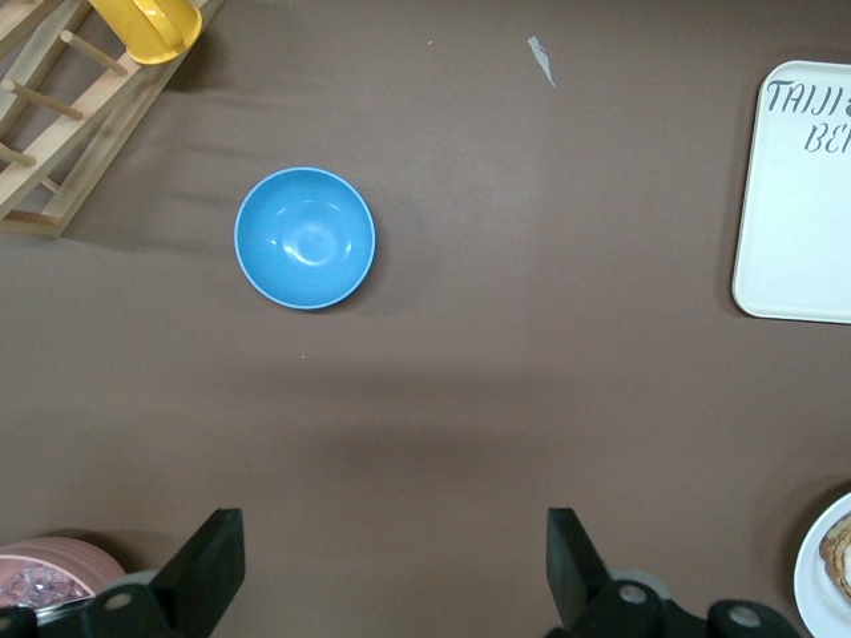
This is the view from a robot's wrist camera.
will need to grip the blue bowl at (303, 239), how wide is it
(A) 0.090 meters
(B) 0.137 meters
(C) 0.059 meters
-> B
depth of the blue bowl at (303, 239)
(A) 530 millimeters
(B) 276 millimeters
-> A
